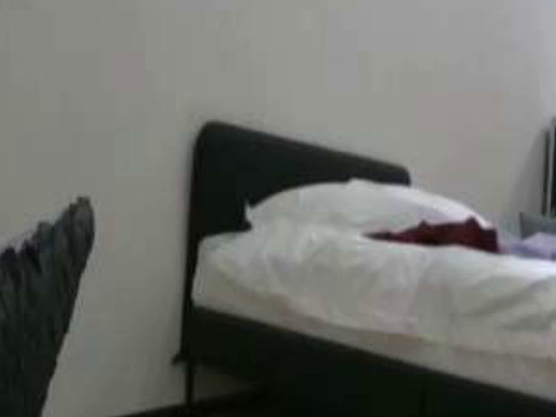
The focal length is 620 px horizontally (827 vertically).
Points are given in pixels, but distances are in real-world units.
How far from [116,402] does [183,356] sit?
26.1 cm

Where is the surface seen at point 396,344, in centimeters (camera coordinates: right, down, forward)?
(28.4, 24.3, 145.8)

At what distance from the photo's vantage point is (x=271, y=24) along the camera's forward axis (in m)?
2.224

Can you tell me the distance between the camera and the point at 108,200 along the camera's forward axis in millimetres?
1808

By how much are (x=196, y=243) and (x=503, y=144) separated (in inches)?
94.42

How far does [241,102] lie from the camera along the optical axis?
2148 millimetres

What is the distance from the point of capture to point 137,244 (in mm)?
1890

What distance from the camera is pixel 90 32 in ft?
5.649

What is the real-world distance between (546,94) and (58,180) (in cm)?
353.4

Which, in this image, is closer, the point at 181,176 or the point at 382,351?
the point at 382,351

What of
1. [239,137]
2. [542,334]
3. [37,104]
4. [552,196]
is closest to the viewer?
[542,334]

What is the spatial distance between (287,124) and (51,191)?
0.936m

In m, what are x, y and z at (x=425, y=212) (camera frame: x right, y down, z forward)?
(0.512, 0.011, 2.114)

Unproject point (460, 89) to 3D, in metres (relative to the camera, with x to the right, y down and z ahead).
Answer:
(0.984, -0.483, 3.276)

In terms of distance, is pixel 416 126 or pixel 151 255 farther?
pixel 416 126

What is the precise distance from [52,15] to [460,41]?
88.71 inches

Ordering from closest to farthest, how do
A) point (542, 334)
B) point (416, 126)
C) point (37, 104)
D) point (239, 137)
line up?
point (542, 334) < point (37, 104) < point (239, 137) < point (416, 126)

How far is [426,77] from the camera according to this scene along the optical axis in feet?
9.922

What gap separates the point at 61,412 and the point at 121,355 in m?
0.216

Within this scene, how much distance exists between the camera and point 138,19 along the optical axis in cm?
183.3

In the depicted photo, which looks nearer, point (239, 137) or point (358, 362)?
point (358, 362)

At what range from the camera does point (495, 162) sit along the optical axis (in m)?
3.675

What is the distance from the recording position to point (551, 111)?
4.295 m
